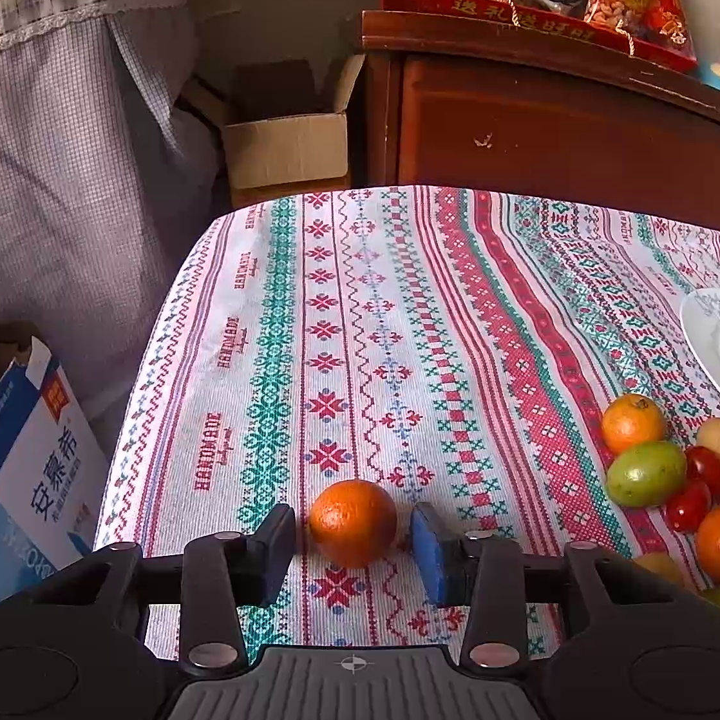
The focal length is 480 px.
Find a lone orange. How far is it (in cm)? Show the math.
Pixel: (353, 522)
Edge pixels: (327, 487), (381, 559)
Size in the image = sqrt((381 - 327)^2 + (559 - 487)^2) = 90 px
True size ≈ 3.0 cm
Depth = focal length * true size / size in the image = 480 * 3.0 / 90 = 16.0 cm
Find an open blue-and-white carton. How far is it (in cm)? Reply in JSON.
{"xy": [0, 490], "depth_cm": 29.8}
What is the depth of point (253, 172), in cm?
45.7
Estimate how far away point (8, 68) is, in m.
0.25
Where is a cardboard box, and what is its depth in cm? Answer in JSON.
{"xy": [284, 142], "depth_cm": 44.0}
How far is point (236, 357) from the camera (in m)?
0.24
